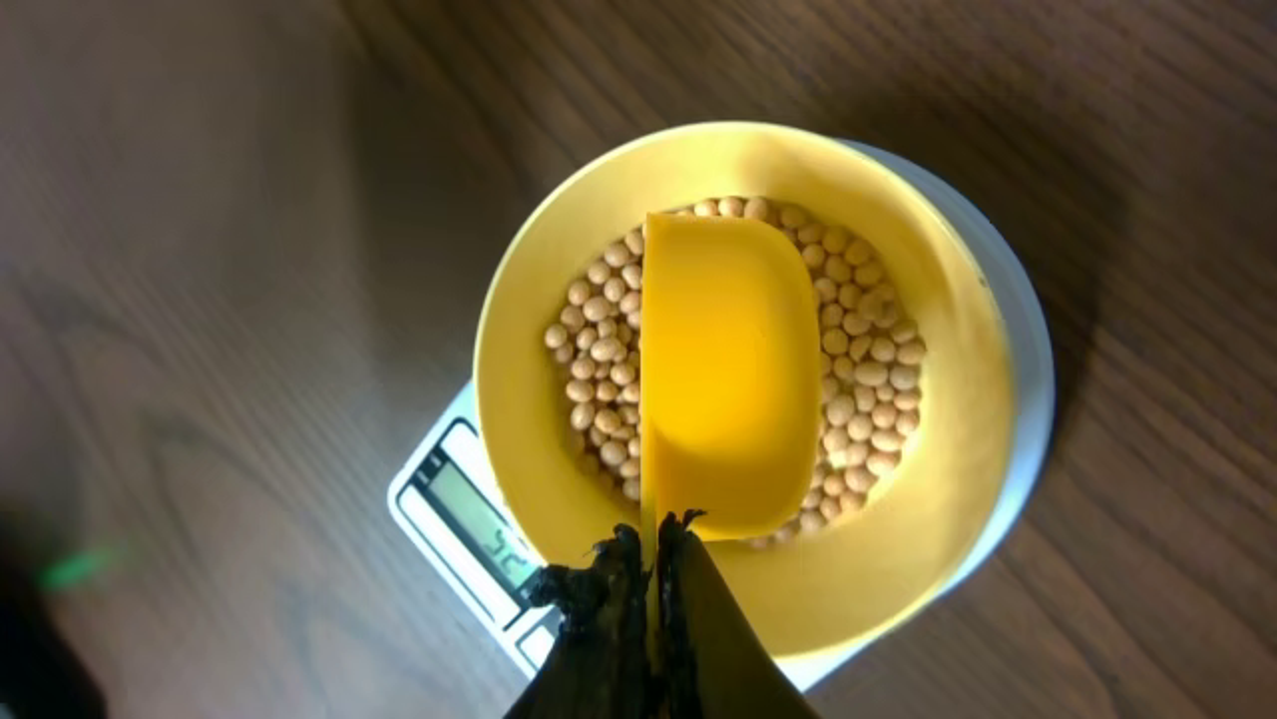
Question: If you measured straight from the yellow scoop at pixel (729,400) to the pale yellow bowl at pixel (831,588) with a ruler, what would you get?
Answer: 7.2 cm

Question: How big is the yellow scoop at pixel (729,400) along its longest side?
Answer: 5.8 cm

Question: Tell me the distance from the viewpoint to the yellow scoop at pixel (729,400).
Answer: 11.0 cm

